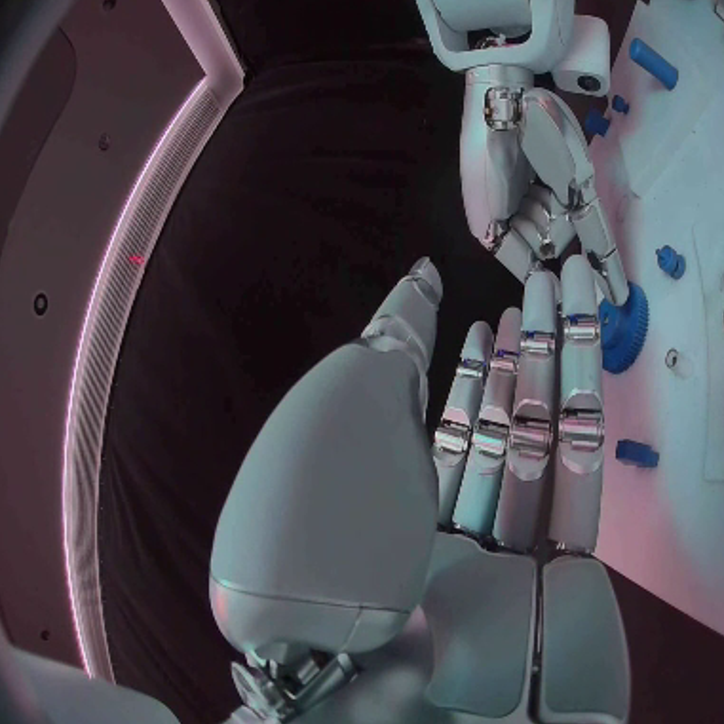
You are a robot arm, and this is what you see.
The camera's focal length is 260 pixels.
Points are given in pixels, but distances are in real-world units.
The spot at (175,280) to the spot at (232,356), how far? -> Just about 17.5 inches.
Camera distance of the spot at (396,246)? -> 25.9 inches from the camera.
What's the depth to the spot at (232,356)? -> Its depth is about 28.6 inches.
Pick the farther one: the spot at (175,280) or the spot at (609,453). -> My answer is the spot at (175,280).
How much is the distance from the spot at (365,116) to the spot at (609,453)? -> Somewhere around 39.8 inches.
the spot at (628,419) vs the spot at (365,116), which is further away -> The spot at (365,116) is the farther one.
